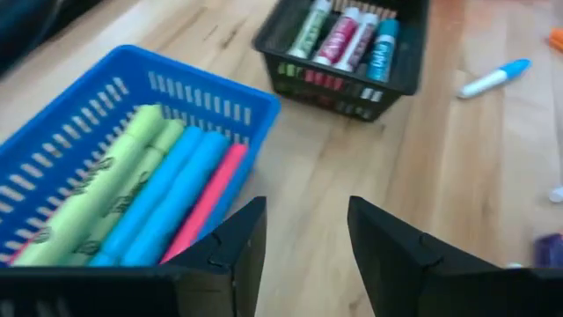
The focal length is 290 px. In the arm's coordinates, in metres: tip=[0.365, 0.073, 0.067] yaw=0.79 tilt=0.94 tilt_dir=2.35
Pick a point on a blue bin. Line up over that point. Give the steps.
Blue bin: at (77, 121)
Where the gripper would land: (298, 263)
Error right in the picture ≈ -0.131 m
Error up in the picture ≈ 0.066 m
Picture right, in the arm's axes = (cos(yaw), sin(yaw)) = (cos(0.79), sin(0.79)) = (0.704, 0.710)
Picture up, in the arm's axes = (-sin(yaw), cos(yaw)) = (-0.710, 0.704)
Move = error right × picture right + error up × picture up = -0.131 × (0.704, 0.710) + 0.066 × (-0.710, 0.704) = (-0.139, -0.047) m
Goal = tip + move = (0.365, 0.073) + (-0.139, -0.047) = (0.226, 0.026) m
Distance to move = √((-0.139)² + (-0.047)²) = 0.147 m
Lined up before the move (within 0.02 m)? 0.147 ≥ 0.02, so no
